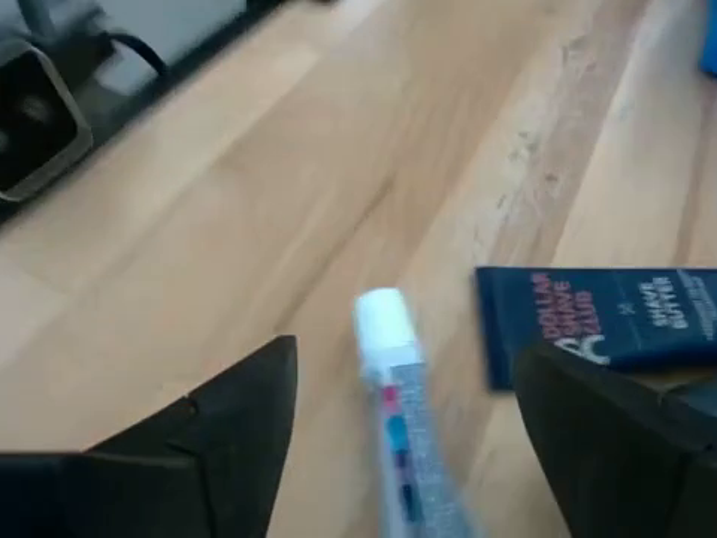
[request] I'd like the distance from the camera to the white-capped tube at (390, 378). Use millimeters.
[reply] It's roughly 130mm from the lens.
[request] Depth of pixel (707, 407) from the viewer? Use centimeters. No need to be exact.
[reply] It's 12cm away.
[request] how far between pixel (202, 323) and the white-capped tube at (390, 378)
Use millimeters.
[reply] It comes to 69mm.
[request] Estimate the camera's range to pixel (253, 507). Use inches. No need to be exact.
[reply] Estimated at 3in.
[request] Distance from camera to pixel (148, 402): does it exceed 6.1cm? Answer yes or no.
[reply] Yes
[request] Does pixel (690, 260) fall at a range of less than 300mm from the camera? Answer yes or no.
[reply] Yes
